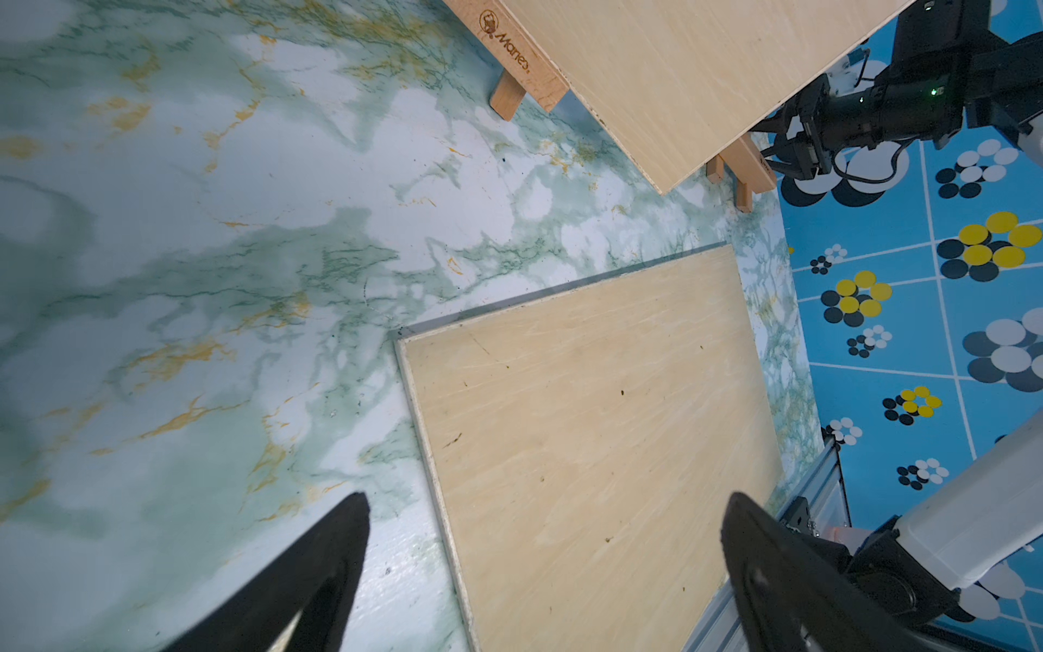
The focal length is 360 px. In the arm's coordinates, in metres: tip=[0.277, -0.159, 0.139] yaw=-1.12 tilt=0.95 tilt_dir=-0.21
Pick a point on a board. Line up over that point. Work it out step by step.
Board: at (591, 441)
Going straight down, the gripper lands at: (381, 456)
Error right in the image ≈ 0.153 m
Error up in the image ≈ -0.003 m
Image right, in the arm's axes = (cos(yaw), sin(yaw)) = (cos(-1.12), sin(-1.12)) = (0.436, -0.900)
Image up, in the arm's axes = (-sin(yaw), cos(yaw)) = (0.900, 0.436)
Move = error right * image right + error up * image up = 0.153 * (0.436, -0.900) + (-0.003) * (0.900, 0.436) = (0.064, -0.139) m
Target = tip + move = (0.277, -0.159) + (0.064, -0.139) = (0.341, -0.298) m
Distance to move = sqrt(0.064^2 + (-0.139)^2) = 0.153 m
Already lined up (within 0.02 m)? 0.153 >= 0.02, so no
